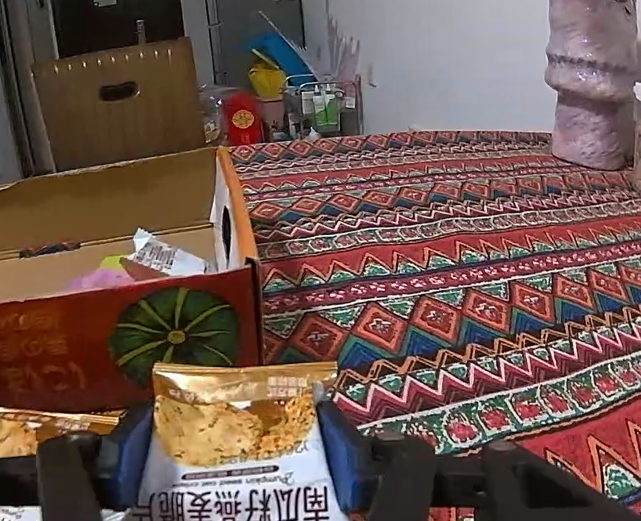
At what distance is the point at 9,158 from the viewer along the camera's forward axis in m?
2.970

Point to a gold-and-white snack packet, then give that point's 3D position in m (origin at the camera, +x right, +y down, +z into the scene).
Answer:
[238, 456], at (-0.018, 0.045, 0.112)

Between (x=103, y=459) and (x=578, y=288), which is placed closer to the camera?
(x=103, y=459)

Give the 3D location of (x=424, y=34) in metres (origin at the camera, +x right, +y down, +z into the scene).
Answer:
(0.323, -0.660, 1.390)

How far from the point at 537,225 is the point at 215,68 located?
9.460 ft

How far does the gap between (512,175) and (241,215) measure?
1.331ft

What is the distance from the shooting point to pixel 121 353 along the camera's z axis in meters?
0.215

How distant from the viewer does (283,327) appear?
29.8cm

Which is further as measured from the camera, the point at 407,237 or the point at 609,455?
the point at 407,237

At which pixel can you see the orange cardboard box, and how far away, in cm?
[14, 352], 20.1 cm

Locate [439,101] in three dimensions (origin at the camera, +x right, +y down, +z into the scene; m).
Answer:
(0.346, -0.447, 1.383)

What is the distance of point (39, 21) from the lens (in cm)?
365.6

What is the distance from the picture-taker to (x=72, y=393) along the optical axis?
219 mm

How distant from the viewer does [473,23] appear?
1112 millimetres

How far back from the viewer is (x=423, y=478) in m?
0.079

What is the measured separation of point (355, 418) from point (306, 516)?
0.128 meters

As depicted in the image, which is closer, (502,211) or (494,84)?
(502,211)

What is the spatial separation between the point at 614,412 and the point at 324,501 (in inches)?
7.36

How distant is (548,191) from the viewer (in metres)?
0.512
